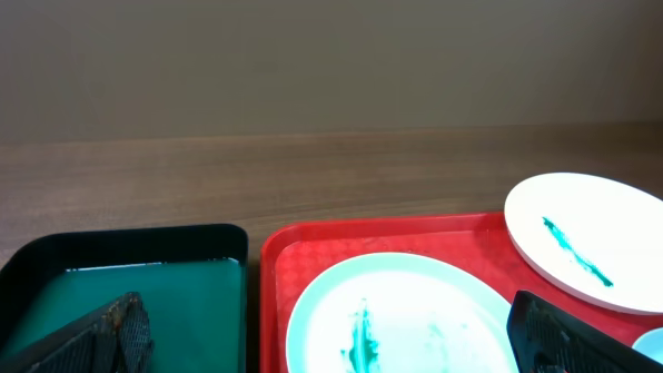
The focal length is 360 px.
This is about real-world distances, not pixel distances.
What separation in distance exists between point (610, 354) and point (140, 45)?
1.951ft

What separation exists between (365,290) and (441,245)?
111 millimetres

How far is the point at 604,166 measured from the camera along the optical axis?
584mm

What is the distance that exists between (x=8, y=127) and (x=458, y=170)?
673mm

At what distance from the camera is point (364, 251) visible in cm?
37.3

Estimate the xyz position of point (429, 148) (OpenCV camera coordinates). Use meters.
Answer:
(0.164, -0.063, 0.603)

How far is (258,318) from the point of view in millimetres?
296

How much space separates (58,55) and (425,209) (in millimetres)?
541

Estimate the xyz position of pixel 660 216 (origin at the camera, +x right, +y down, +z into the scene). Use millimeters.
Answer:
(351, 32, 384)

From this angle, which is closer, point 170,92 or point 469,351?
point 469,351

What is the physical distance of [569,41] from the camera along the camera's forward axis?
649 millimetres

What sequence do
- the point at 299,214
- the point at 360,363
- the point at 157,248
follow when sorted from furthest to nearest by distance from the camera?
the point at 299,214 > the point at 157,248 > the point at 360,363

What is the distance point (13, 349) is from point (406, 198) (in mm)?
402

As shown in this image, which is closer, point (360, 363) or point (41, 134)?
point (360, 363)

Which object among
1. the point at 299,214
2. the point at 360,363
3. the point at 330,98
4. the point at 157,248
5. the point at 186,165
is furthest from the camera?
the point at 330,98

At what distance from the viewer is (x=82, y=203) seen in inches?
16.60

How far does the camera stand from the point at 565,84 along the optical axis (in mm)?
697

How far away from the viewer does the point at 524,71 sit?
0.663 metres

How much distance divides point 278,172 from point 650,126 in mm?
797

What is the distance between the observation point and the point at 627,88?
2.410ft

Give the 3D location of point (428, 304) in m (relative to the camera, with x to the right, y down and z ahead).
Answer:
(0.084, 0.102, 0.314)

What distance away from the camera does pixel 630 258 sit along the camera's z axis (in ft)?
1.210

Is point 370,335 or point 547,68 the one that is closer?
point 370,335
